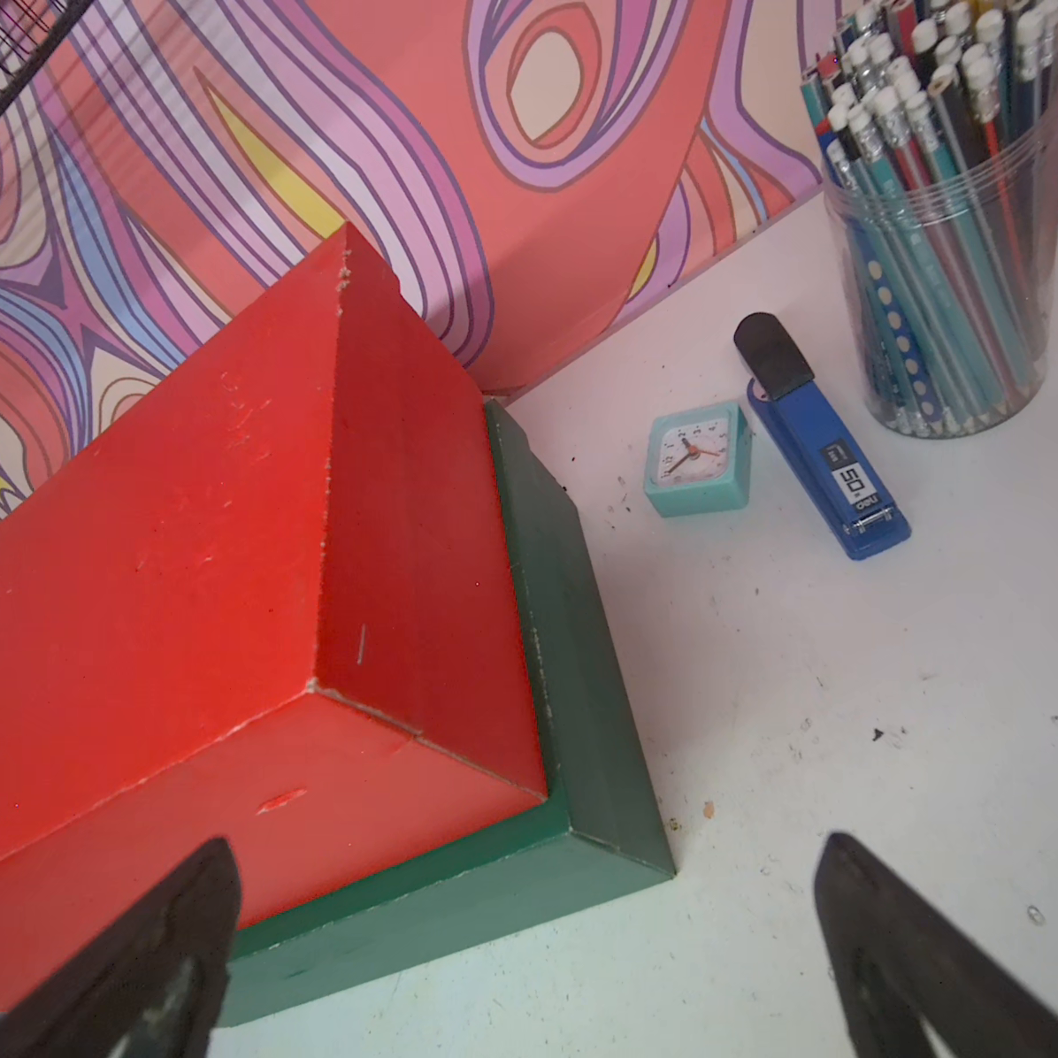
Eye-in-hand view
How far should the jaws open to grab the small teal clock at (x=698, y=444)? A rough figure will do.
roughly 7 centimeters
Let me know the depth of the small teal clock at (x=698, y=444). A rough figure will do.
I'd estimate 40 centimeters.
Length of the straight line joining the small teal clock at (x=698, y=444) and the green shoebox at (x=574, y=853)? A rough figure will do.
roughly 26 centimeters
